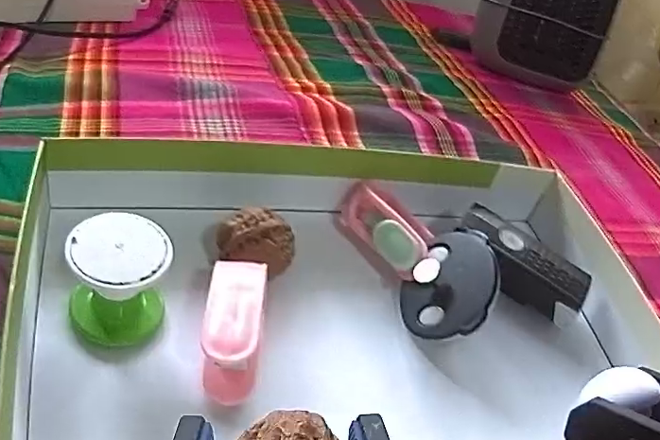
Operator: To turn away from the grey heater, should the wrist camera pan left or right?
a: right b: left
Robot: b
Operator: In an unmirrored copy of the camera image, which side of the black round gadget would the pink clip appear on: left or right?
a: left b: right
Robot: a
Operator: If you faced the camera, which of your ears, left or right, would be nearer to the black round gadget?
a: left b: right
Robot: a
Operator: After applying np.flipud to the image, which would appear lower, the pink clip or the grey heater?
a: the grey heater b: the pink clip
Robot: a
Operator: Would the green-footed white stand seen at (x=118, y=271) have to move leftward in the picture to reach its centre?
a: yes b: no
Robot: b
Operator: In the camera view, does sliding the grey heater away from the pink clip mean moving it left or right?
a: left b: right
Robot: b
